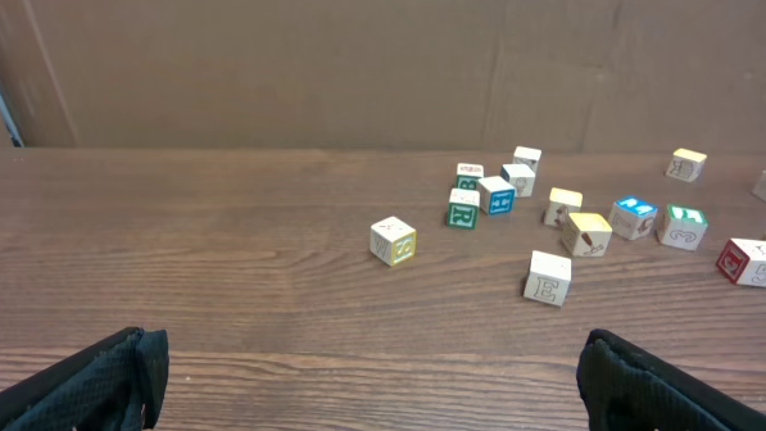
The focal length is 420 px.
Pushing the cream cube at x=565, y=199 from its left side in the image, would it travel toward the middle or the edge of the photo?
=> The edge.
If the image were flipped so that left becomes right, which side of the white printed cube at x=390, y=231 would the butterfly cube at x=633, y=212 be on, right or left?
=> Left.
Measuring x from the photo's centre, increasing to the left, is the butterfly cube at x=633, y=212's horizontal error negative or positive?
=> Negative.
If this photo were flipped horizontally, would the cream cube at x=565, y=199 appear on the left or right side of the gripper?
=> Left.
